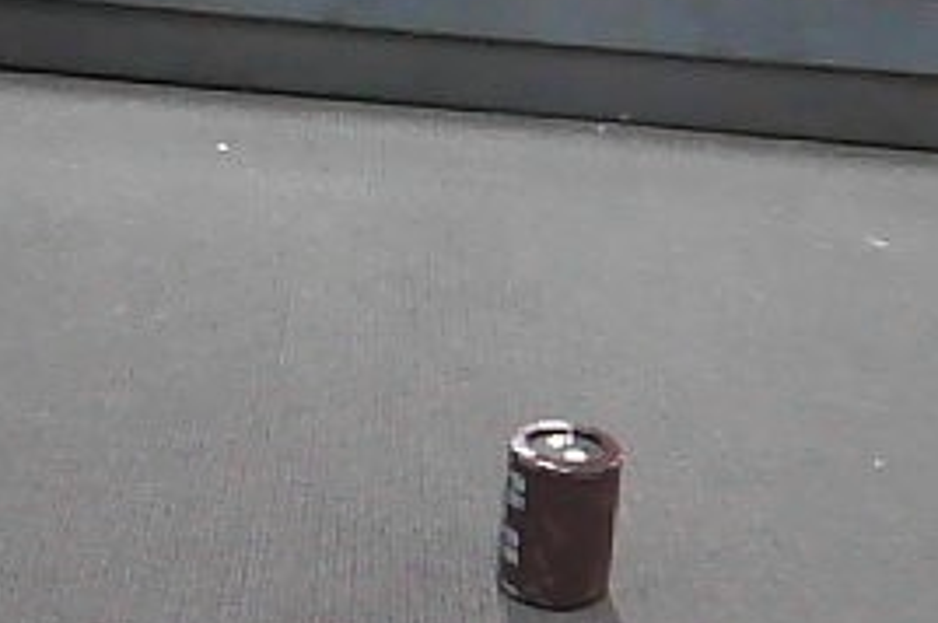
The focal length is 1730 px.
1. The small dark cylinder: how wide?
About 29 millimetres across.
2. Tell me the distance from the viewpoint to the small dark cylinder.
Maybe 442 millimetres.
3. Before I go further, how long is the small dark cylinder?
48 millimetres, roughly.
